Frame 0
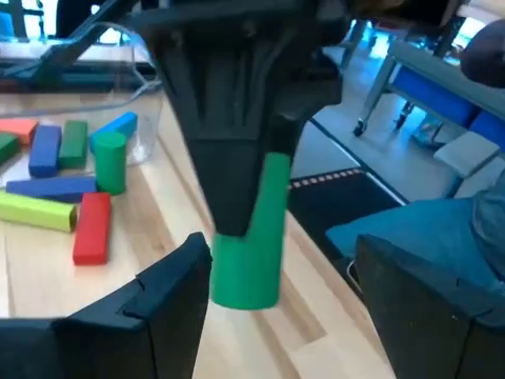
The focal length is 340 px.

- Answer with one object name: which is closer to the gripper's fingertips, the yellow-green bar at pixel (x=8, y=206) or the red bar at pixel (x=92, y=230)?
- the red bar
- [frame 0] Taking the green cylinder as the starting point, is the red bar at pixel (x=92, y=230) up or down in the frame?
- down
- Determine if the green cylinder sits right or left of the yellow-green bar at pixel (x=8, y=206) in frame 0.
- right
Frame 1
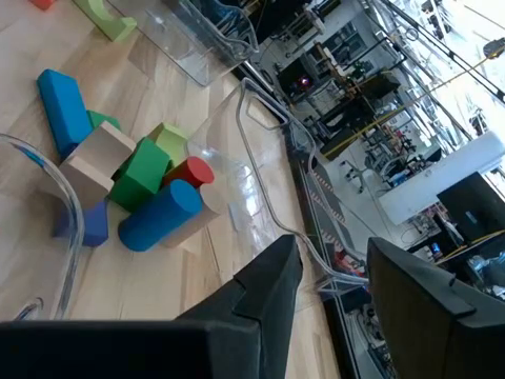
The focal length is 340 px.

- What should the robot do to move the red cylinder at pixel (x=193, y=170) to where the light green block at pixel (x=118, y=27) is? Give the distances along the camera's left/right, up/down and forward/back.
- left 128 millimetres, up 178 millimetres and forward 115 millimetres
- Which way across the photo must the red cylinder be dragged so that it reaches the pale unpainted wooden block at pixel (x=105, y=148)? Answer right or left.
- left
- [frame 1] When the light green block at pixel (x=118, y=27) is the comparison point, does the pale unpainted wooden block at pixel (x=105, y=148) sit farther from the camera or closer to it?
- closer
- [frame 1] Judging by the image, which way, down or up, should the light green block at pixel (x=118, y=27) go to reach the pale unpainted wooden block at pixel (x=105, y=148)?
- down
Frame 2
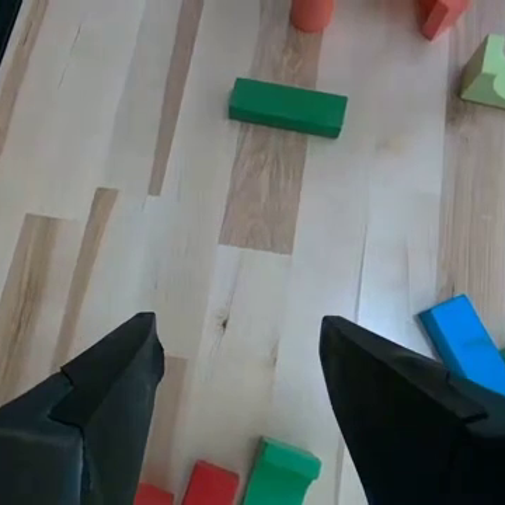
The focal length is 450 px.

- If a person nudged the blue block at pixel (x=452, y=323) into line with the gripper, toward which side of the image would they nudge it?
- left
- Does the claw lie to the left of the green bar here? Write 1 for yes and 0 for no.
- 1
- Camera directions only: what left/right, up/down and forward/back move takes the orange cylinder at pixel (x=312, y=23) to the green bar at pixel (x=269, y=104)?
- left 34 millimetres, down 65 millimetres and back 21 millimetres
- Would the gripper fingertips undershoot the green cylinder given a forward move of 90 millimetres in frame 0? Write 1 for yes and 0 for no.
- 1
